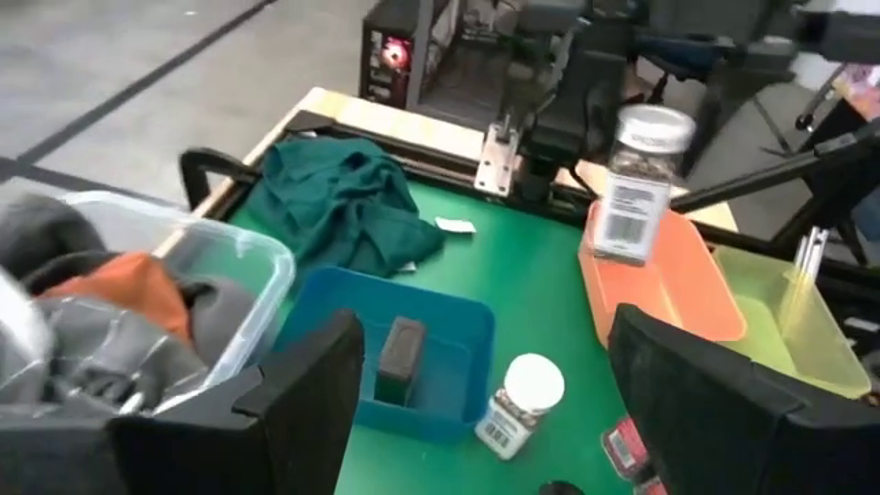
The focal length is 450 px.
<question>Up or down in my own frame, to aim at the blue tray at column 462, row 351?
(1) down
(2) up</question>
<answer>1</answer>
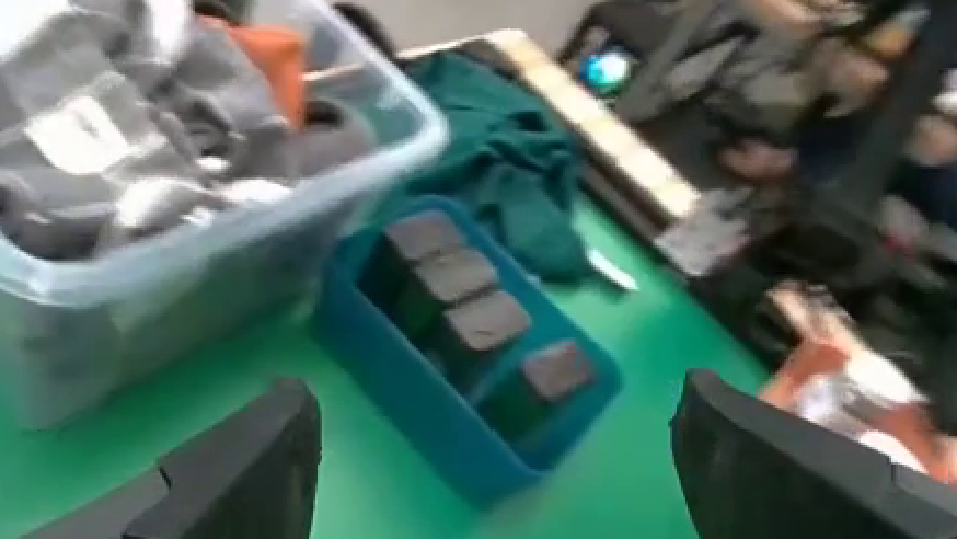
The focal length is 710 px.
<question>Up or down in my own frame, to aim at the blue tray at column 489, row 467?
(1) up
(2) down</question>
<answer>2</answer>
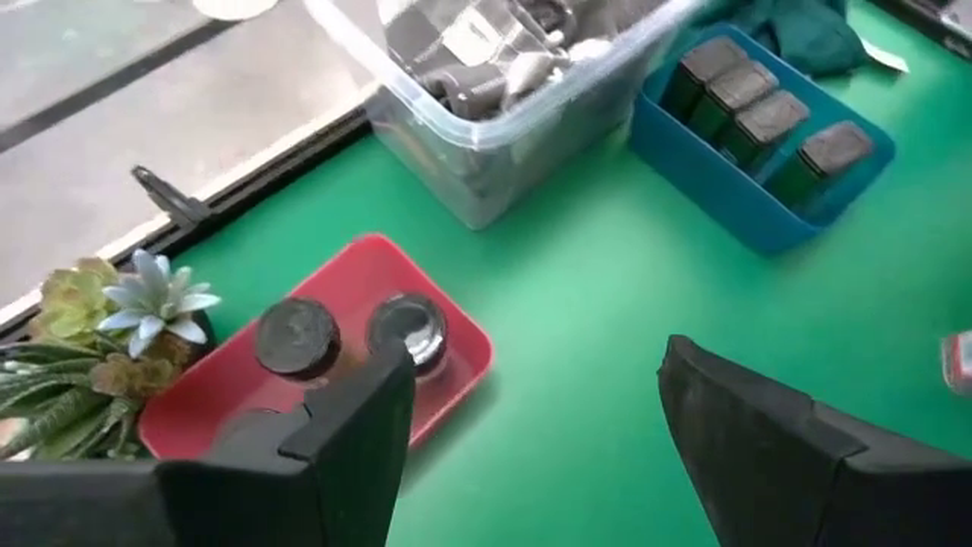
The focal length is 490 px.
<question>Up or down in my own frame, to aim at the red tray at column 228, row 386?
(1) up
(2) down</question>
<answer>2</answer>
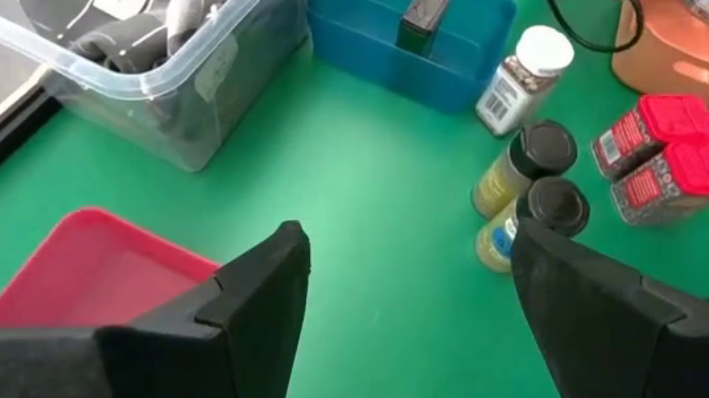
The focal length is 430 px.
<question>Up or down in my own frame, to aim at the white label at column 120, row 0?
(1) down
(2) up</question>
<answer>2</answer>
